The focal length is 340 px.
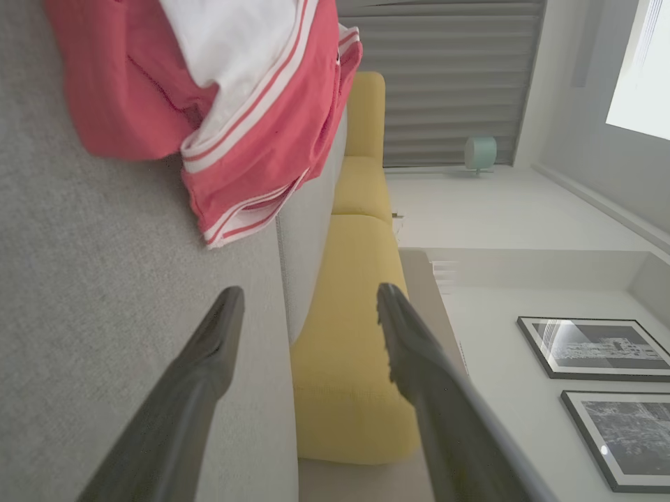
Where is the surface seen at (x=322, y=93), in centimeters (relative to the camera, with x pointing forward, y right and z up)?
(21.4, -0.8, 9.7)

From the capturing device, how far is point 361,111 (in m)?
2.781

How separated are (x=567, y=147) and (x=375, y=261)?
9.720 feet

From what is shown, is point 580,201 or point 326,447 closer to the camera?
point 326,447

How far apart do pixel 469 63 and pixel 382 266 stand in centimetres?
296.9

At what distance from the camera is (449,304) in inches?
80.26

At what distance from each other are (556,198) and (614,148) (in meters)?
0.517

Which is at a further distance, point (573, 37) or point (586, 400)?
point (573, 37)

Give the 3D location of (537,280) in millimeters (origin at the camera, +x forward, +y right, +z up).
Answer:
(2168, 1243, -185)

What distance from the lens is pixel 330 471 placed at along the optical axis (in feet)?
3.004

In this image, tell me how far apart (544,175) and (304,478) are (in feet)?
11.775

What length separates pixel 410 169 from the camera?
371.6cm

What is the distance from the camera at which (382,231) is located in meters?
1.602

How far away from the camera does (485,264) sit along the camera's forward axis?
6.988 feet

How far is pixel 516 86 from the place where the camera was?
11.302ft

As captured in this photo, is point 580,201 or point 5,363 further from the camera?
point 580,201

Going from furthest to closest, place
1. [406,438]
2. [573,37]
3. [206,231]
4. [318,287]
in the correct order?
1. [573,37]
2. [318,287]
3. [406,438]
4. [206,231]

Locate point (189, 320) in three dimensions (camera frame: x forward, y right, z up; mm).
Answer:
(206, -91, -44)

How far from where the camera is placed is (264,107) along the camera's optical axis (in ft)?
0.588

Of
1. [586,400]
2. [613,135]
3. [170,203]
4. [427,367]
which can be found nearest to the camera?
[427,367]

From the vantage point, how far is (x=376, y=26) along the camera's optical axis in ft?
10.602

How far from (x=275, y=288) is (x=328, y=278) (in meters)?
0.791

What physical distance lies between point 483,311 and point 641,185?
60.90 inches
